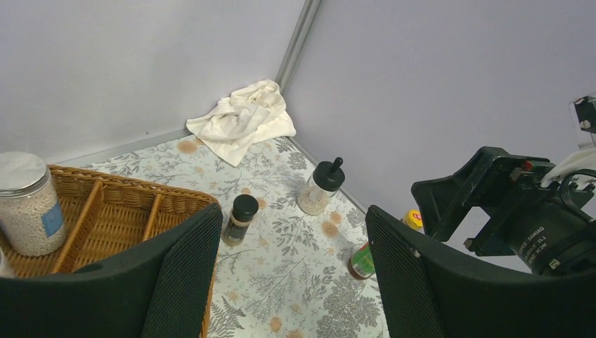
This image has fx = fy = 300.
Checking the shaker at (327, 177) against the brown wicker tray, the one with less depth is the brown wicker tray.
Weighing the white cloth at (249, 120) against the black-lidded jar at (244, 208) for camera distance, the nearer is the black-lidded jar.
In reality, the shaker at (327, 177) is 2.4 inches wide.
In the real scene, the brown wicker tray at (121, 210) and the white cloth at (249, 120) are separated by 12.4 inches, point to point.
